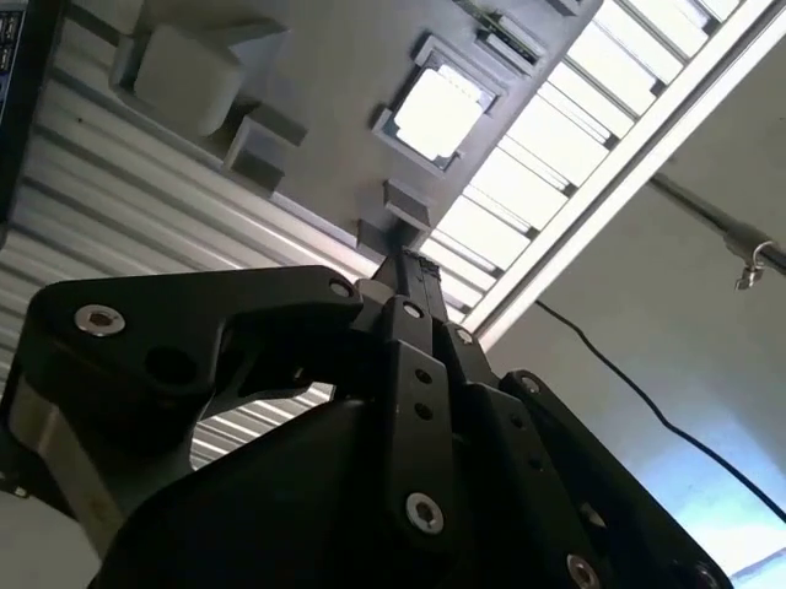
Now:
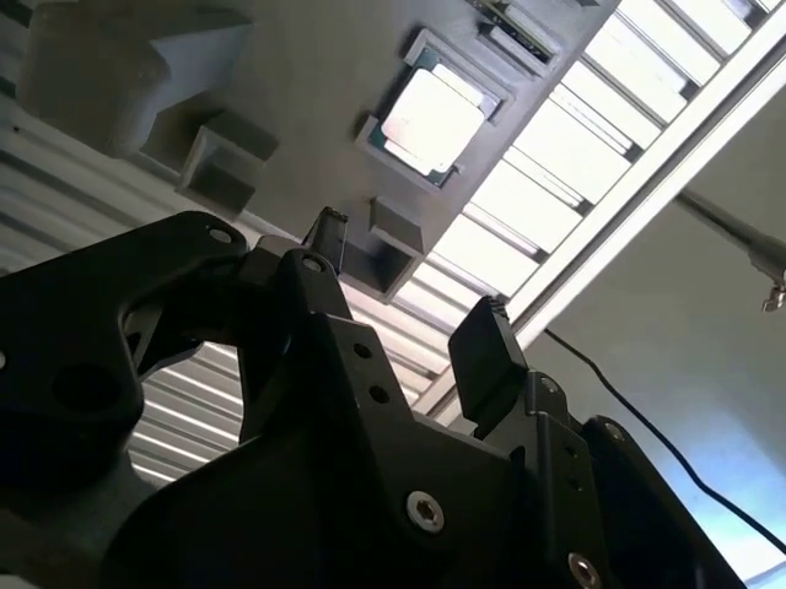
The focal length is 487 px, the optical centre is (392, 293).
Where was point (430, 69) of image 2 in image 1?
[436, 69]
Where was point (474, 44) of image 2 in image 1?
[473, 48]
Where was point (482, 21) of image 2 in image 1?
[479, 28]
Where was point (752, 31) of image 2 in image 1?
[708, 37]
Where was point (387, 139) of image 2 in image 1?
[399, 128]
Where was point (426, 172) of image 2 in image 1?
[432, 157]
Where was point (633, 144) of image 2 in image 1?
[610, 134]
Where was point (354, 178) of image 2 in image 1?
[370, 163]
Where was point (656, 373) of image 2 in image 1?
[651, 365]
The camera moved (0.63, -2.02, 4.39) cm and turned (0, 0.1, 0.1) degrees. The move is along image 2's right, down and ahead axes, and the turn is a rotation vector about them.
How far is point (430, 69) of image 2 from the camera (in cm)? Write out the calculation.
In image 1: (436, 69)
Lens distortion: small
Without the rotation = (436, 69) rotated by (0, -0.1, -0.1) degrees = (435, 69)
Disparity in x = 435 - 430 = 5 px, too small to triangulate
Depth by eye ~ 23.6 cm
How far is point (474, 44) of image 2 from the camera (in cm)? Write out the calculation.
In image 1: (473, 48)
Lens distortion: small
Without the rotation = (473, 48) rotated by (0, -0.1, -0.1) degrees = (472, 48)
Disparity in y = 48 - 44 = 4 px, too small to triangulate
Depth by eye ~ 24.1 cm
